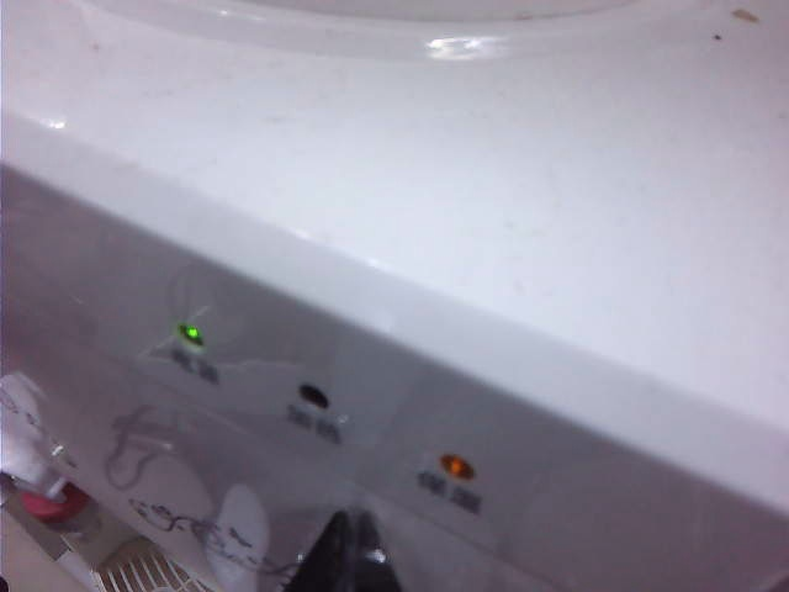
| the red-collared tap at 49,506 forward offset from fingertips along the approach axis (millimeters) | 89 |
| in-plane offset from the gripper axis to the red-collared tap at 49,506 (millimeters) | 140 left, 117 down |
